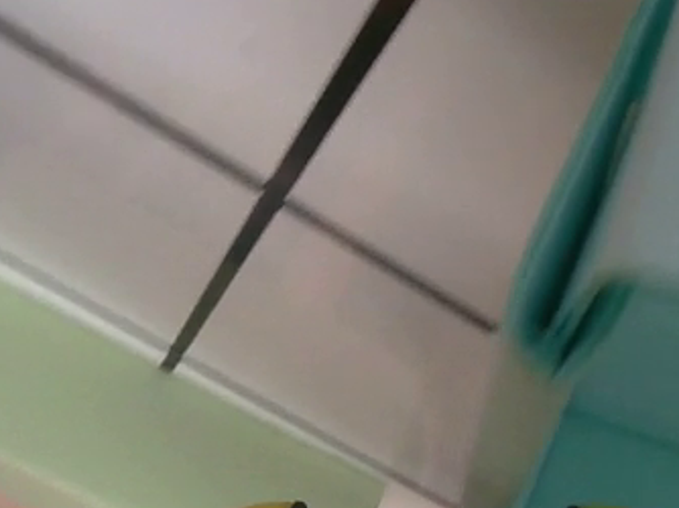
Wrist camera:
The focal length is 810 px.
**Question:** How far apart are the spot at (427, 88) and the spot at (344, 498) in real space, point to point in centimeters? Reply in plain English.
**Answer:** The Euclidean distance from the spot at (427, 88) to the spot at (344, 498) measures 16.3 centimeters.

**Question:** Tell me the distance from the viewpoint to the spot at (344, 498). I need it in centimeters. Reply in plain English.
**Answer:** Along the camera's viewing axis, the spot at (344, 498) is 23.6 centimeters out.

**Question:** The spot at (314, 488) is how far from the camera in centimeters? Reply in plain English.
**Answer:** In camera coordinates, the spot at (314, 488) has a depth of 23.5 centimeters.

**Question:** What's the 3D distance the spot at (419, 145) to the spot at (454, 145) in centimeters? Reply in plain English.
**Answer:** The real-world distance between the spot at (419, 145) and the spot at (454, 145) is approximately 0.5 centimeters.

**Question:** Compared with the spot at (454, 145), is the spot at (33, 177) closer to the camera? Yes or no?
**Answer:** No.

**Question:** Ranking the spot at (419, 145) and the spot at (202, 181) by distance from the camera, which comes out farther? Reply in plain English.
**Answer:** Of the spot at (419, 145) and the spot at (202, 181), the camera is farther from the spot at (202, 181).

